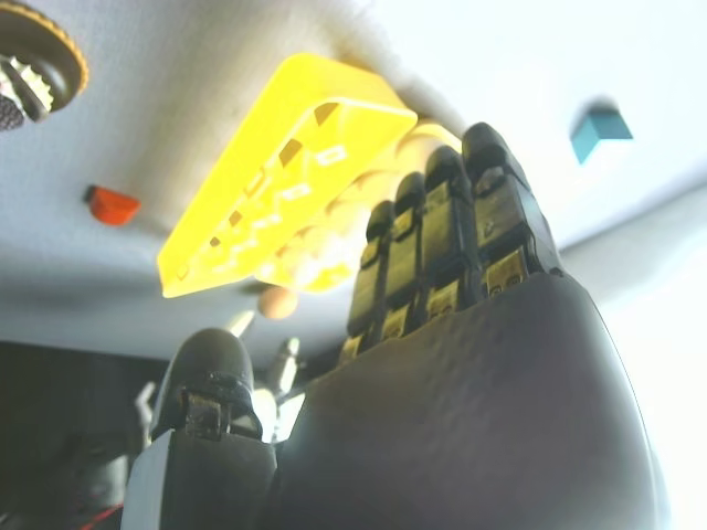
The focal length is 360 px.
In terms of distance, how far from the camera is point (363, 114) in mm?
213

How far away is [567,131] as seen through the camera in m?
0.270

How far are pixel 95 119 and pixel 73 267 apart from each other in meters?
0.237

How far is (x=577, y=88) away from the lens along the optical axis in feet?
0.771

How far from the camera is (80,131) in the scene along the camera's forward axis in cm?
23.5

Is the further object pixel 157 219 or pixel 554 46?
pixel 157 219

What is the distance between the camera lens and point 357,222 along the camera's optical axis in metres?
0.305

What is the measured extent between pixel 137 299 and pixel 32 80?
14.34 inches

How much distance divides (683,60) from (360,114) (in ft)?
0.689

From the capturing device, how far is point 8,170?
259mm

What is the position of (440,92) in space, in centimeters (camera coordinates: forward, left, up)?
(22.9, -4.2, 11.7)

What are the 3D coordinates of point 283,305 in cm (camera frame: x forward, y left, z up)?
(47.9, 12.2, -4.1)

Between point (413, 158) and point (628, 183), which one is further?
point (628, 183)

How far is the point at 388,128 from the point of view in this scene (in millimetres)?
213

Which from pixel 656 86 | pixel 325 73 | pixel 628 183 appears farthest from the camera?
pixel 628 183

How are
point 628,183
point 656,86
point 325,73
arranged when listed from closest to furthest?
point 325,73 → point 656,86 → point 628,183

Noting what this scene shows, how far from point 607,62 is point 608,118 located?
0.151 feet

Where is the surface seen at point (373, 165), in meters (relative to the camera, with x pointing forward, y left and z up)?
(0.260, 0.000, 0.080)

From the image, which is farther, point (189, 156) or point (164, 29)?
point (189, 156)

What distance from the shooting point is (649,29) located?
0.200 metres

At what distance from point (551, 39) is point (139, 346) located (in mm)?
745

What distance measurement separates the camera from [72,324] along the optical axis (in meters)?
0.524

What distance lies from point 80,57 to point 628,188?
18.08 inches
